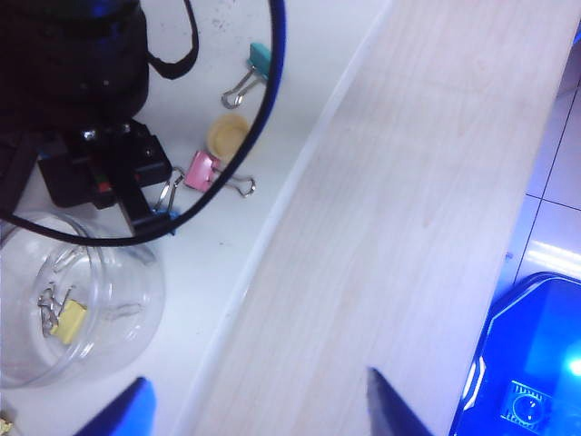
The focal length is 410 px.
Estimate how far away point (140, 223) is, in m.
0.191
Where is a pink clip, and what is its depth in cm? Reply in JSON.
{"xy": [201, 174], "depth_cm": 28.6}
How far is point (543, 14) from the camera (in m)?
0.325
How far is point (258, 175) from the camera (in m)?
0.284
